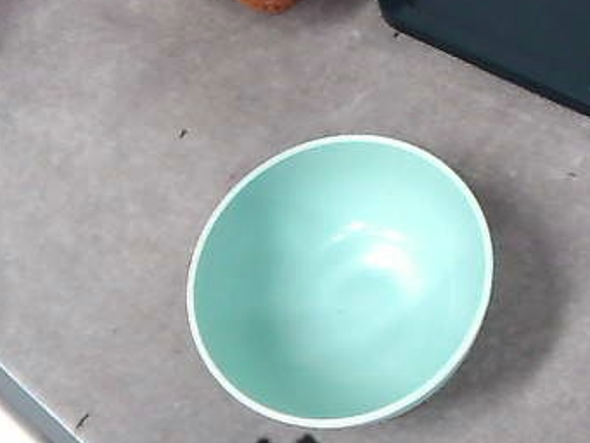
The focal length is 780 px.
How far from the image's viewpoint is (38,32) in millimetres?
492

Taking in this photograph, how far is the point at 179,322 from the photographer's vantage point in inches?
14.74

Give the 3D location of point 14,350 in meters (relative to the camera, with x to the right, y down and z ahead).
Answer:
(-0.144, 0.066, 0.395)

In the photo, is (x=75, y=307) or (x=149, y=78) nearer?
(x=75, y=307)

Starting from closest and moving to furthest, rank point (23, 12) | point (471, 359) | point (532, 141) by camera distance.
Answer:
point (471, 359), point (532, 141), point (23, 12)

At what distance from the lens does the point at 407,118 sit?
386 mm

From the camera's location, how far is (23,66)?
0.483 metres

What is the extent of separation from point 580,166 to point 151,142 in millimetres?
219

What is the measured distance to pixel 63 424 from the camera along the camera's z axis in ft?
1.212

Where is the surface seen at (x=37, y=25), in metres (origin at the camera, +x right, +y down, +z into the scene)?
(-0.161, -0.122, 0.496)

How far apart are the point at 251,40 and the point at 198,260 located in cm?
17.0

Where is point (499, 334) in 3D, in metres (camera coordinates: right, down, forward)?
(0.085, 0.048, 0.326)

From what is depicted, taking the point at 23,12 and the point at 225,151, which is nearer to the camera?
the point at 225,151

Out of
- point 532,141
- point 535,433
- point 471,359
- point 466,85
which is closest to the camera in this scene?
point 535,433

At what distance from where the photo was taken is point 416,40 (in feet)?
1.324

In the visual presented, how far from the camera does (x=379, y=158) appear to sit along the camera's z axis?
32.1 centimetres

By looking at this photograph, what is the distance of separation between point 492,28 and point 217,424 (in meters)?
0.231

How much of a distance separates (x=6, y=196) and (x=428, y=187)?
10.00 inches

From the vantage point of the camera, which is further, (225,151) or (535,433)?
(225,151)

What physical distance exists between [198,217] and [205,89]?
78 millimetres

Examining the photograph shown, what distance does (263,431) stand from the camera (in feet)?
1.111

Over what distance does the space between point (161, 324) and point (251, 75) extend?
14.4 cm

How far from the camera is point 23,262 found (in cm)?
41.8
